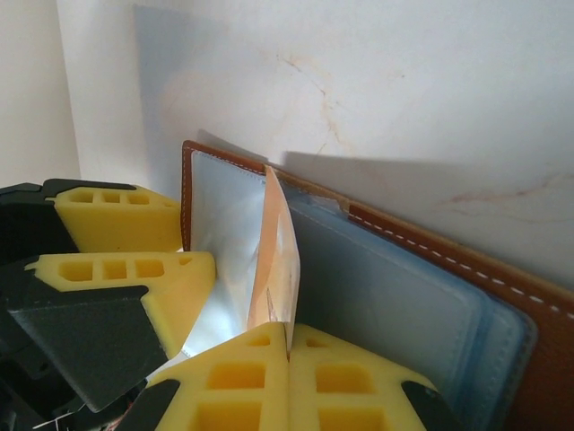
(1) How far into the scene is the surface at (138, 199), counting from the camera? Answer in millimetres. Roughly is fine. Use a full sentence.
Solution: Seen from the camera, the surface at (138, 199) lies at a depth of 172 mm.
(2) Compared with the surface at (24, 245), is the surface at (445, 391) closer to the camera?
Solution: yes
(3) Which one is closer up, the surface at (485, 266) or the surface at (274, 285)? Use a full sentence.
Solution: Between the surface at (485, 266) and the surface at (274, 285), the one that comes first in depth is the surface at (485, 266).
